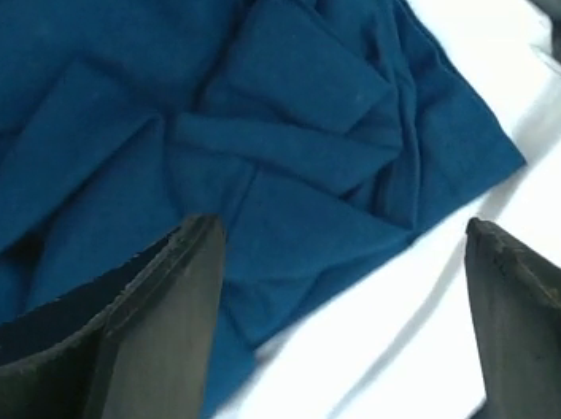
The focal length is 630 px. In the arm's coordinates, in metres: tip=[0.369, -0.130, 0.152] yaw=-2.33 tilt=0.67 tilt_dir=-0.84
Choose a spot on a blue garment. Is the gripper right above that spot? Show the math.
Blue garment: pixel (142, 34)
Spot straight below the gripper: (333, 169)
Gap right in the picture ≈ -0.060 m
Gap up in the picture ≈ 0.045 m
Picture right, in the arm's axes = (cos(yaw), sin(yaw)) = (cos(-2.33), sin(-2.33)) = (-0.688, -0.725)
Picture up, in the arm's axes = (-sin(yaw), cos(yaw)) = (0.725, -0.688)
Move = gap right * picture right + gap up * picture up = -0.060 * (-0.688, -0.725) + 0.045 * (0.725, -0.688) = (0.074, 0.013) m
Goal = tip + move = (0.369, -0.130) + (0.074, 0.013) = (0.443, -0.117) m
Length of the move = sqrt(0.074^2 + 0.013^2) = 0.075 m
Lined up (within 0.02 m)? 0.075 >= 0.02, so no
